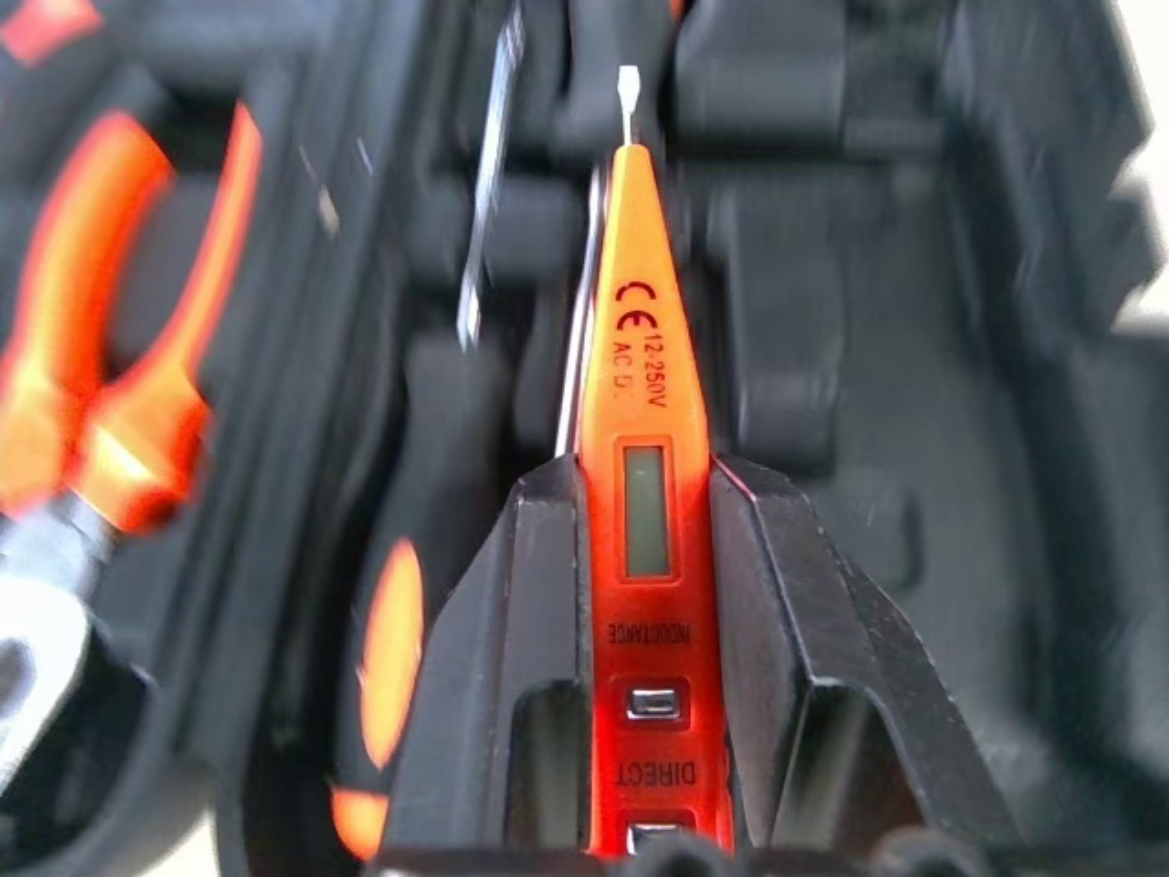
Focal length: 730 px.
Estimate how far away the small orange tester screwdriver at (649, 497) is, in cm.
9.8
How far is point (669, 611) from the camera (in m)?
0.09
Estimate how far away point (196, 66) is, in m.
0.17
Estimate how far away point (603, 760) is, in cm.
8.3
